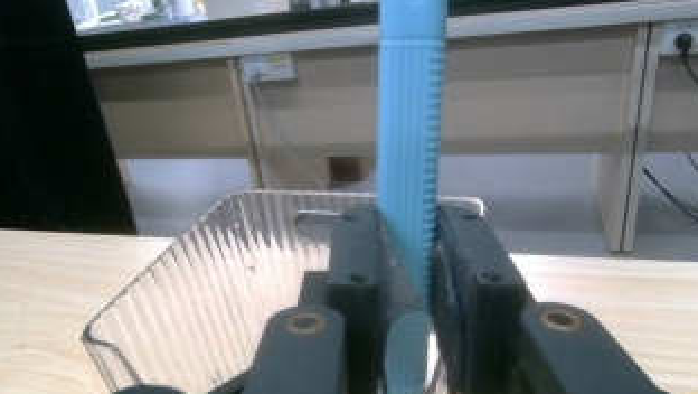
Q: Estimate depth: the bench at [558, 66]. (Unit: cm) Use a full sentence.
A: From the lens, the bench at [558, 66] is about 125.9 cm away.
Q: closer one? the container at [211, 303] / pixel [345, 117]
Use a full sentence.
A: Of pixel [345, 117] and the container at [211, 303], the one nearer the lens is the container at [211, 303].
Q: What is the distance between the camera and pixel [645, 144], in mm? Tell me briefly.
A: The camera is separated from pixel [645, 144] by 1284 mm.
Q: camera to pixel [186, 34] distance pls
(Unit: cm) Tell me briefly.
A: The distance between the lens and pixel [186, 34] is 108.2 cm.
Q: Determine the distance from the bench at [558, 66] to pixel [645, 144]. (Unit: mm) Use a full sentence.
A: The distance separating the bench at [558, 66] and pixel [645, 144] is roughly 321 mm.
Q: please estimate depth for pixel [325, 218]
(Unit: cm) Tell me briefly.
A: Pixel [325, 218] lies at roughly 20.4 cm from the camera.
